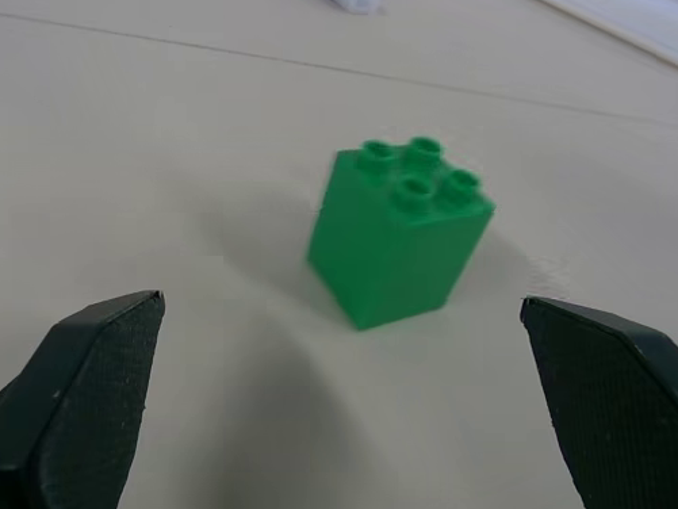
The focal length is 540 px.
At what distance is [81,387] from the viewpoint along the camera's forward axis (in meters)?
0.06

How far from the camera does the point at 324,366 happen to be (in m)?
0.13

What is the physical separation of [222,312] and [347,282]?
0.03m

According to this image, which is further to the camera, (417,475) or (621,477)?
(417,475)

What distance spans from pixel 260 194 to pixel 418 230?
0.227 ft

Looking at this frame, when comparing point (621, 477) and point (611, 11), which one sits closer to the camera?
point (621, 477)

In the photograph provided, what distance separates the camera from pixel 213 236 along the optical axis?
0.520ft

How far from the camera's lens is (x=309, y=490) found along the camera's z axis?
10.6cm

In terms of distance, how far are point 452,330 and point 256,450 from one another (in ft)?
0.22

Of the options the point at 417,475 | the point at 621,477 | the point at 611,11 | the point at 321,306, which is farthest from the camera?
the point at 611,11

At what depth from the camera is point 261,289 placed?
14.7 centimetres

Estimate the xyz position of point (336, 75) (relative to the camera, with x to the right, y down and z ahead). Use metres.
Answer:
(-0.002, -0.090, 0.271)

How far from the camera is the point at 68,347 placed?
67 millimetres

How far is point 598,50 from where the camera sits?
16.43 inches

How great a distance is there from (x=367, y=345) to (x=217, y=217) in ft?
0.21

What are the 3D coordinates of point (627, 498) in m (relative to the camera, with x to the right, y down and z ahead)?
(0.038, 0.032, 0.070)

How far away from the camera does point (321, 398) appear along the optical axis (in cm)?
12.4

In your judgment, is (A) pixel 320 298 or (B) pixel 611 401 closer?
(B) pixel 611 401

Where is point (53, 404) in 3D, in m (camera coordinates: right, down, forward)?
(-0.033, 0.017, 0.059)

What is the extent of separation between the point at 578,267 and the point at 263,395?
124 millimetres

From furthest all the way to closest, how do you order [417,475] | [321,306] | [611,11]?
[611,11], [321,306], [417,475]

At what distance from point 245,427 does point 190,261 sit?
0.179ft

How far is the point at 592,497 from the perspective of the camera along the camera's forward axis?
7.7cm
